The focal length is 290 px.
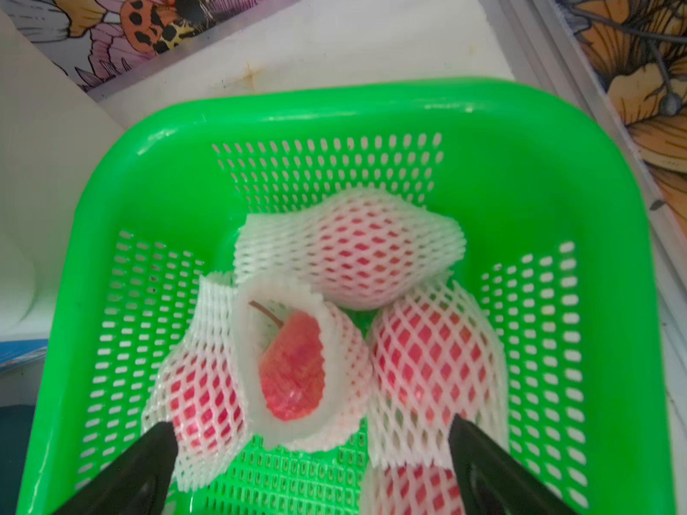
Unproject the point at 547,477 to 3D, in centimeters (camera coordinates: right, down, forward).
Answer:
(9.5, 9.7, 14.2)

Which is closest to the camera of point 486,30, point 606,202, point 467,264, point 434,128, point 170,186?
point 606,202

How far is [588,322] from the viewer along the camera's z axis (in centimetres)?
12.8

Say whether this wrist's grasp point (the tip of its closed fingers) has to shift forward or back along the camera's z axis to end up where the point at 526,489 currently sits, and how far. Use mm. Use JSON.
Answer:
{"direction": "back", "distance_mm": 26}

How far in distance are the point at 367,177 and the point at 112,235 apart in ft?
0.516

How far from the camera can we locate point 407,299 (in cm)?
16.6

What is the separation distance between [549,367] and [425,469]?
0.242ft

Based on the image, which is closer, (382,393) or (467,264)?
(382,393)

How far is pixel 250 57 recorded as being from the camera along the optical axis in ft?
0.921

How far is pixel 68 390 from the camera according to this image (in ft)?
0.455

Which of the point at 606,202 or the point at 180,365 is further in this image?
the point at 180,365

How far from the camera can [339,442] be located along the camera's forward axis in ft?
0.448

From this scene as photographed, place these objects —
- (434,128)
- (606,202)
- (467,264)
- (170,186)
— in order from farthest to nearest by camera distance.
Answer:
(467,264) → (170,186) → (434,128) → (606,202)

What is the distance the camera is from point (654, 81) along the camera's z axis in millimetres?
244

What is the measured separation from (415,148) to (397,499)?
162 millimetres

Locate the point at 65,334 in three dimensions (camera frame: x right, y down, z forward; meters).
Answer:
(-0.153, 0.039, 0.141)

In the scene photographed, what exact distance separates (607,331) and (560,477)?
67mm

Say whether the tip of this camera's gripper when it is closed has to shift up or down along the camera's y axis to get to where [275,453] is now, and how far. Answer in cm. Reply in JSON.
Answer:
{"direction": "down", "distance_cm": 8.0}

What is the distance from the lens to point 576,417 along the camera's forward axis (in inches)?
5.17

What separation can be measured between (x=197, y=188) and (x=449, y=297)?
0.174 metres

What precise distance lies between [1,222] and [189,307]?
113 millimetres

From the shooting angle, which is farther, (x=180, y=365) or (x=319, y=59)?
(x=319, y=59)

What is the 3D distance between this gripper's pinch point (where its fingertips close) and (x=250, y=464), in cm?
15.5

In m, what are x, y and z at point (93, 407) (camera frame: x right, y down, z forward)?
(-0.142, 0.079, 0.147)

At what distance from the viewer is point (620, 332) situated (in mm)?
118

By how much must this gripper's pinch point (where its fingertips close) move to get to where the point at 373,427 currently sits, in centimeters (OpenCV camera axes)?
(2.4, 2.8, 5.6)

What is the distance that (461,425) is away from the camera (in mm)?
91
